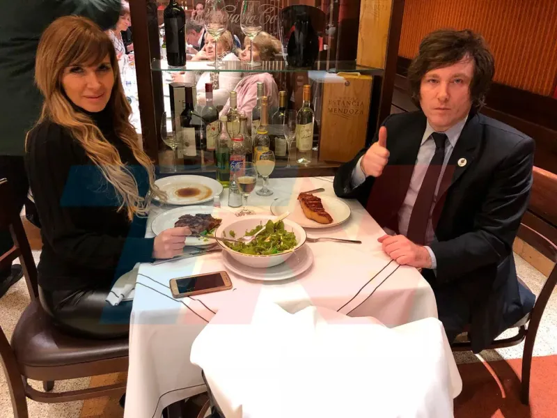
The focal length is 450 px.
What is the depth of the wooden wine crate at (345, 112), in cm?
180.4
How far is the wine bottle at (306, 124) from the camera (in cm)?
177.0
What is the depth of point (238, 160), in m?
1.59
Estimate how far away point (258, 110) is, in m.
1.78
